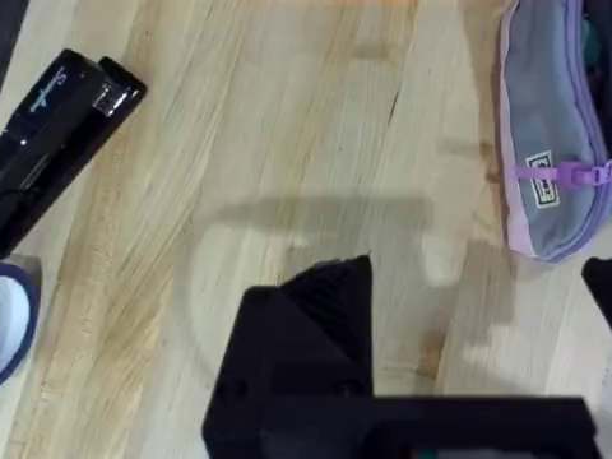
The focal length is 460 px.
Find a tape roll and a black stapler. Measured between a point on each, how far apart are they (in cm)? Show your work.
Tape roll: pixel (15, 288), depth ≈ 35.1 cm
Black stapler: pixel (87, 94), depth ≈ 34.2 cm
Gap across the image ≈ 15.6 cm
Depth gap = 35.1 - 34.2 = 0.9 cm
Distance = √(gap across the image² + depth gap²) = √(15.6² + 0.9²) = 15.6 cm
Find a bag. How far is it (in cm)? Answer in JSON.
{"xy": [574, 103], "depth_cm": 30.8}
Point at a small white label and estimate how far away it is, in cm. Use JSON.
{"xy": [546, 191], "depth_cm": 32.9}
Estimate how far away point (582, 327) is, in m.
0.391
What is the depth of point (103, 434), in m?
0.370
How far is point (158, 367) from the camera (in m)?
0.375
